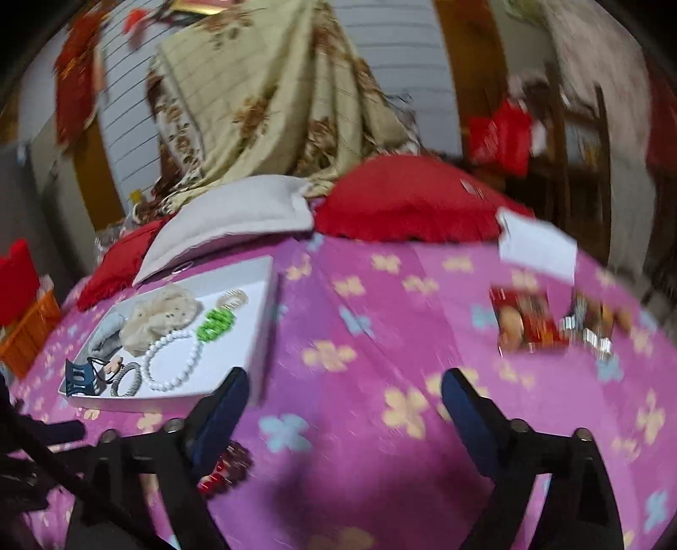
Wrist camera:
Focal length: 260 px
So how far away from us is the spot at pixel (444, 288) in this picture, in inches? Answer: From the lens, the spot at pixel (444, 288) is about 10.3 in away.
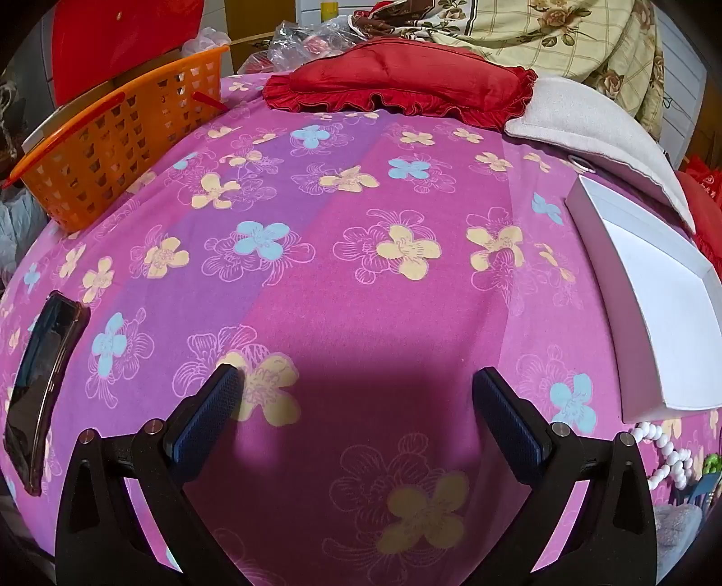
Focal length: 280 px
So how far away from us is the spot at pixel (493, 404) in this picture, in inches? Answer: From the lens, the spot at pixel (493, 404) is about 3.5 in away.
